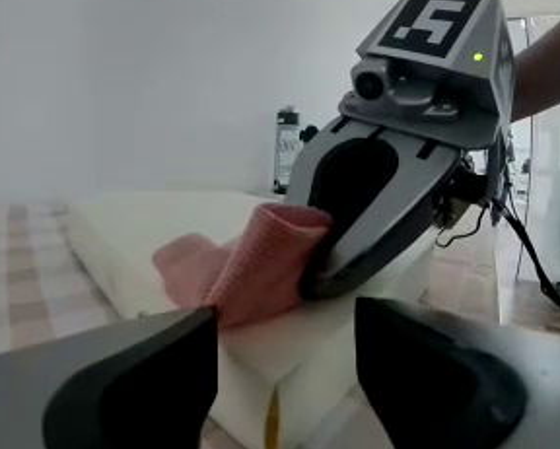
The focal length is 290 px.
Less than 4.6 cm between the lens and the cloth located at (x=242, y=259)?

nope

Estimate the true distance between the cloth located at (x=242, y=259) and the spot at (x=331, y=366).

about 7.2 cm

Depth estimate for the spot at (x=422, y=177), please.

about 13.5 cm

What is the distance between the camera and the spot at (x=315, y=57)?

about 96.9 cm

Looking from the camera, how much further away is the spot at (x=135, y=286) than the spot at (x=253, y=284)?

about 6.7 cm

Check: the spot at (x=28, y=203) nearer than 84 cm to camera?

yep

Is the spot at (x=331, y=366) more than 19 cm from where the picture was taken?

nope

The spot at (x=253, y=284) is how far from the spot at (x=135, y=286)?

about 10.7 cm

